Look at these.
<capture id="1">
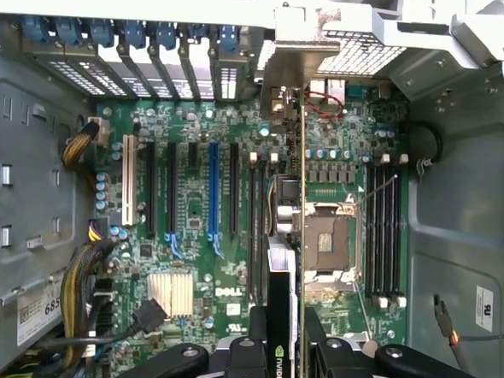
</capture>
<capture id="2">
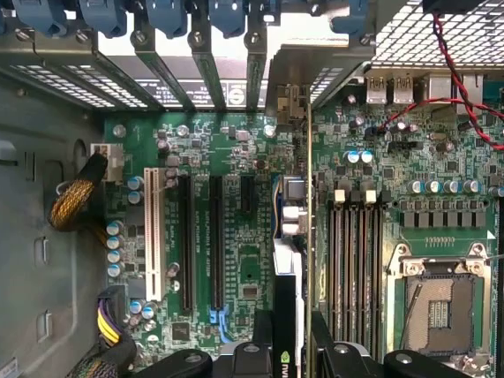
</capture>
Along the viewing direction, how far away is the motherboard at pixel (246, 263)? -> 23.9 cm
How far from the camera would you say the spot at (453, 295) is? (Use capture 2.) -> 24.0 cm
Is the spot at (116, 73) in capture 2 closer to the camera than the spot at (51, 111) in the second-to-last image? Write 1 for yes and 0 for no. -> 1
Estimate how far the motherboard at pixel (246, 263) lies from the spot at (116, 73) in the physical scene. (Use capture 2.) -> 14.4 cm
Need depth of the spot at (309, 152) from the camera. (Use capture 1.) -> 34.2 cm
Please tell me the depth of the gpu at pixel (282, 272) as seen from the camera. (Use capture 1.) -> 12.1 cm
